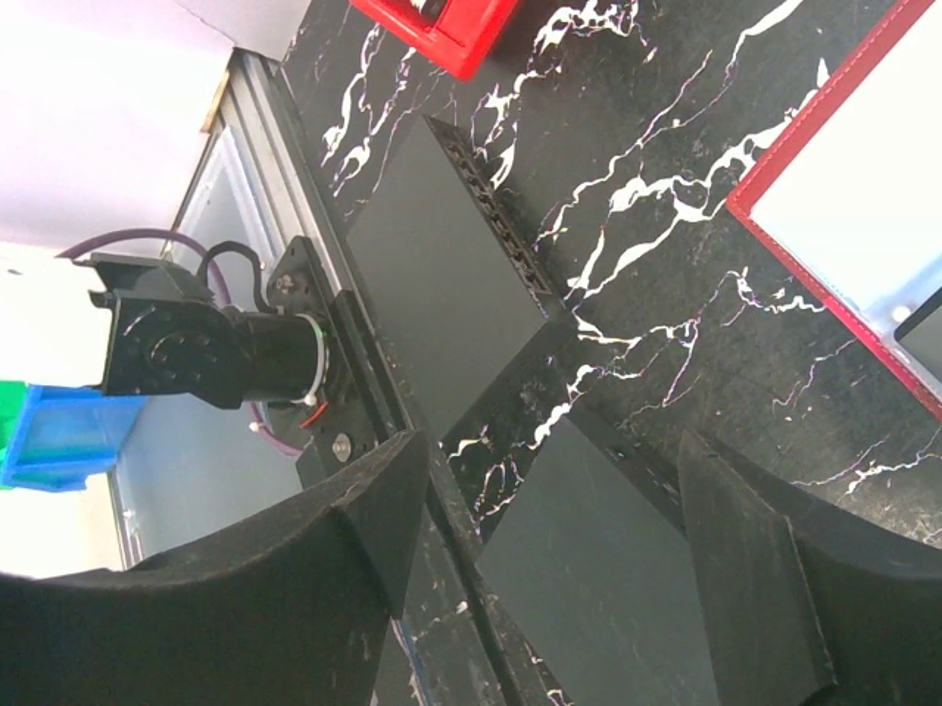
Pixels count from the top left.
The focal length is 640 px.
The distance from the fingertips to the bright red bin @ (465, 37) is 28.0 cm.
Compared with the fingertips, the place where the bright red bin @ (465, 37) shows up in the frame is higher.
